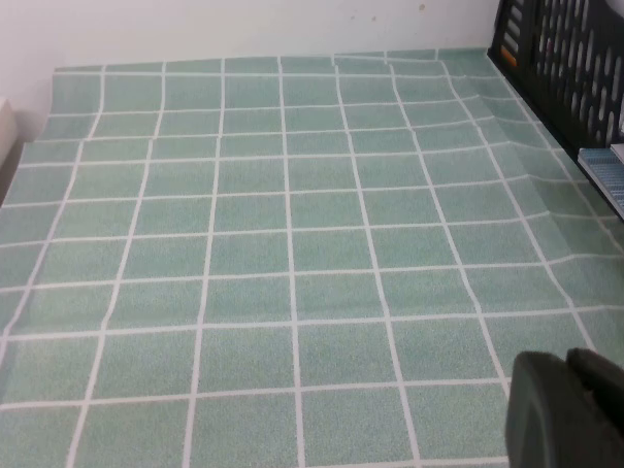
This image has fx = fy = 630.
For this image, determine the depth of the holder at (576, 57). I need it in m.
Estimated at 0.462 m.
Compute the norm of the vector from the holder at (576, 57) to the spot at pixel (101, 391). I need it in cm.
approx 39.2 cm
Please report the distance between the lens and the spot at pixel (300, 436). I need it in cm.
I'd say 28.5 cm.
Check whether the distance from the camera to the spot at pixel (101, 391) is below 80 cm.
yes
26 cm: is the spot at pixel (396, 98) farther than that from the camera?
yes
